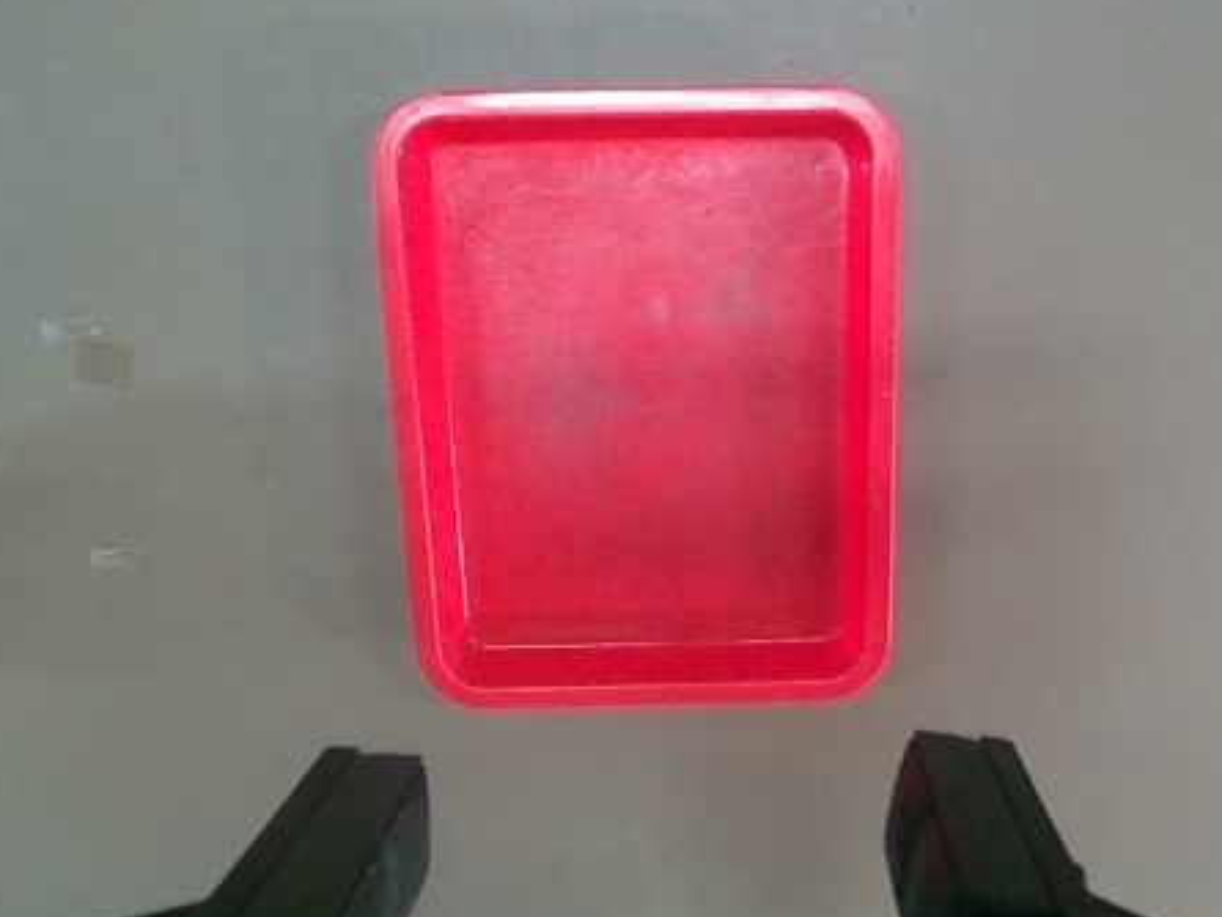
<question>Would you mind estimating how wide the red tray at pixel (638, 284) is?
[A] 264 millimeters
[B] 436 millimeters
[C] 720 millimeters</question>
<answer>A</answer>
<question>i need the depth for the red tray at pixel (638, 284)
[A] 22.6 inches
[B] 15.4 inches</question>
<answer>A</answer>
